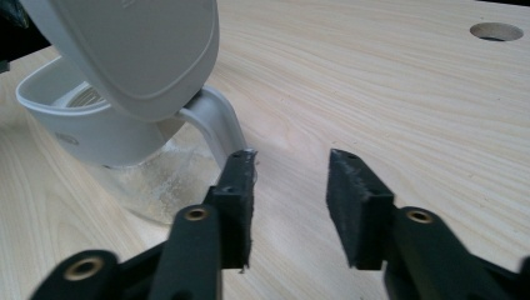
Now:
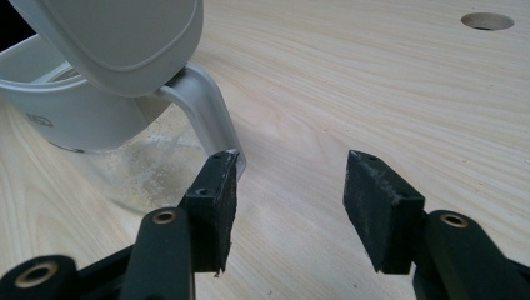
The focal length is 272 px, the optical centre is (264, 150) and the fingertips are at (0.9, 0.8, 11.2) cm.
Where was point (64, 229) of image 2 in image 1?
[83, 236]
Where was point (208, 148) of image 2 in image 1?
[220, 162]
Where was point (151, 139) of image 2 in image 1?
[168, 155]
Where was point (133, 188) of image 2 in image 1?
[149, 198]
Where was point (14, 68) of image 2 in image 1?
[39, 89]
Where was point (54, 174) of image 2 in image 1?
[72, 182]
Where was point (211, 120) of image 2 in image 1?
[225, 138]
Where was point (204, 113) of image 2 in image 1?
[218, 131]
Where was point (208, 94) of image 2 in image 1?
[222, 113]
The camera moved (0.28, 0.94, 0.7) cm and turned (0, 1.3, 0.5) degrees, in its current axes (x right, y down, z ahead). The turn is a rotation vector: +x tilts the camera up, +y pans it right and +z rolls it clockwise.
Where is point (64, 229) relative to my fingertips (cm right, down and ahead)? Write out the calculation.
Match in image 1: (83, 236)
Lens distortion: small
Corrected for the turn = (83, 236) rotated by (0, -1.3, -0.5) degrees = (75, 239)
Shift in x = 75 - 64 = 11 px
Pixels from centre = 75 - 264 = -189 px
Depth = (focal length * move right - pixels from centre * move ahead) / shift = (272 * 0.28 - (-189) * 0.7) / 11 = (76.16 - (-132.3)) / 11 = 208.46 / 11 = 19.0 cm
Right of the camera = (x - centre x) * depth / focal length = (64 - 264) * 19.0 / 272 = -14.0 cm
Down from the camera = (y - centre y) * depth / focal length = (229 - 150) * 19.0 / 272 = 5.5 cm
From the fingertips = (right, down, depth) - fingertips = (-14.0, 5.5, 19.0) - (0.9, 0.8, 11.2) = (-14.9, 4.7, 7.8) cm
Between the fingers? no
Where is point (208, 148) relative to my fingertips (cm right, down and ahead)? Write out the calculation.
Match in image 1: (220, 162)
Lens distortion: small, but the parallax is too slight for a reliable depth
Depth: about 14.0 cm
Right of the camera = (x - centre x) * depth / focal length = (208 - 264) * 14.0 / 272 = -2.9 cm
Down from the camera = (y - centre y) * depth / focal length = (148 - 150) * 14.0 / 272 = -0.1 cm
From the fingertips = (right, down, depth) - fingertips = (-2.9, -0.1, 14.0) - (0.9, 0.8, 11.2) = (-3.8, -0.9, 2.8) cm
Between the fingers? no
